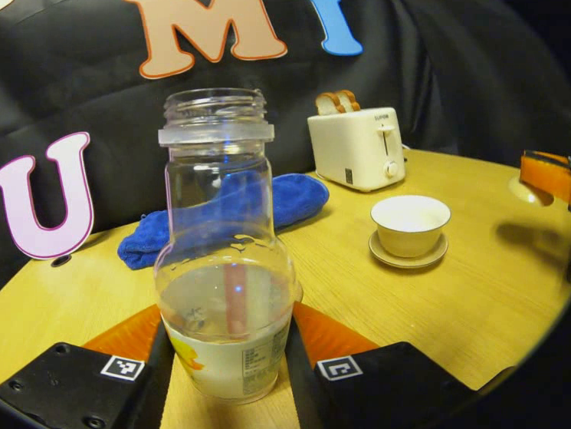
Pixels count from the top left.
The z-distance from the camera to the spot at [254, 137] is 8.0 cm.
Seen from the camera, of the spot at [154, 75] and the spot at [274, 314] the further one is the spot at [154, 75].
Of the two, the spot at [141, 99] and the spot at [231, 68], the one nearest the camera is the spot at [141, 99].
